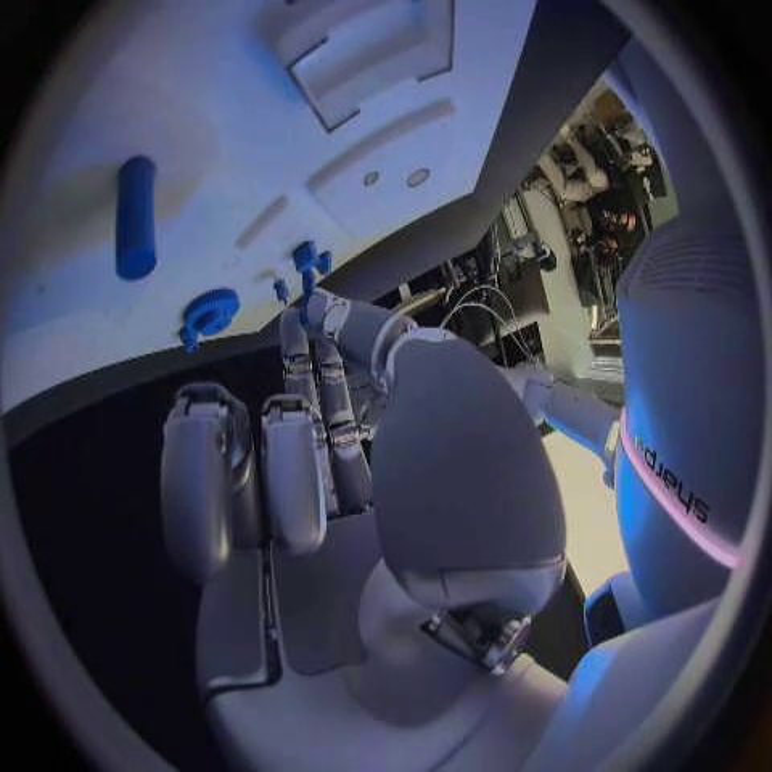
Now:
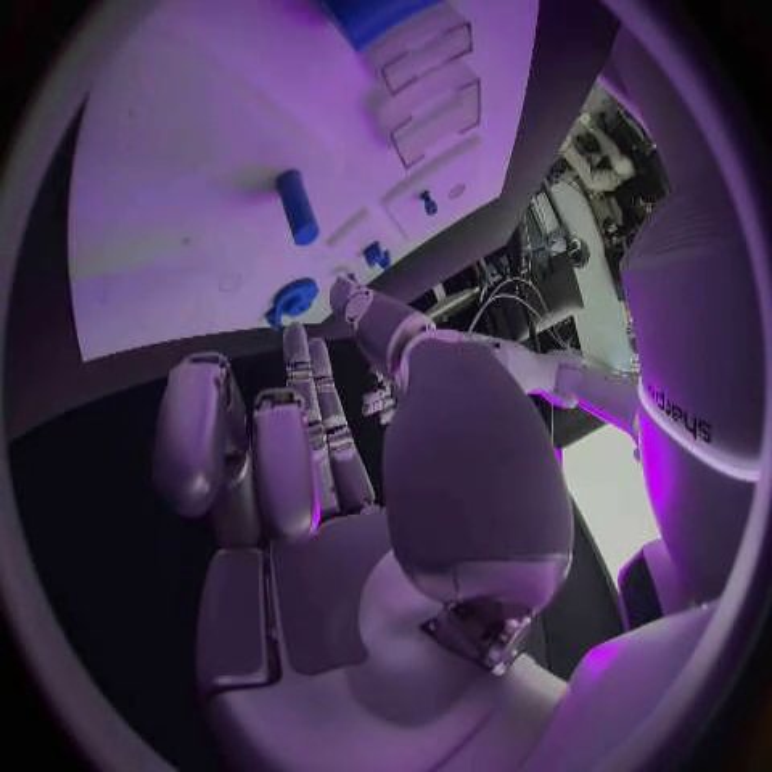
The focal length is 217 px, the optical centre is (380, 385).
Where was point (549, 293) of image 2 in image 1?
[515, 297]
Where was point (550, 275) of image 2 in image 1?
[517, 280]
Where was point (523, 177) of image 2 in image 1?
[502, 175]
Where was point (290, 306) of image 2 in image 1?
[203, 324]
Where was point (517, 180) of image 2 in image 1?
[495, 175]
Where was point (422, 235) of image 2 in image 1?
[373, 232]
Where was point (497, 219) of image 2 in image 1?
[468, 219]
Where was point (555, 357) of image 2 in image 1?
[524, 372]
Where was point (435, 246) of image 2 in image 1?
[392, 246]
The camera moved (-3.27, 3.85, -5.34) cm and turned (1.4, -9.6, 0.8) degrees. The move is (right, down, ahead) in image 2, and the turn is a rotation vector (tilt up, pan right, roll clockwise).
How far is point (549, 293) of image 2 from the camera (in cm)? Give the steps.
In image 1: (515, 297)
Lens distortion: too large to triangulate
Depth ≈ 122.0 cm
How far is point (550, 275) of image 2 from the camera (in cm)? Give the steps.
In image 1: (517, 280)
Lens distortion: too large to triangulate
Depth ≈ 119.8 cm
